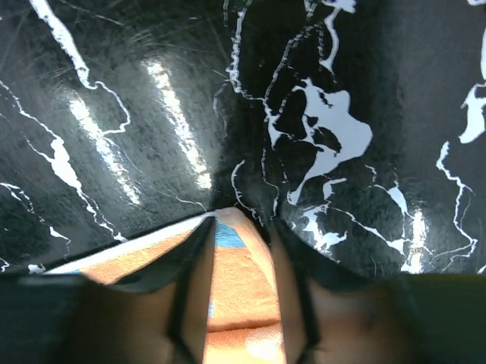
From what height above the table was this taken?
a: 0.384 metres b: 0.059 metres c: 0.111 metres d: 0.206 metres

c: 0.111 metres

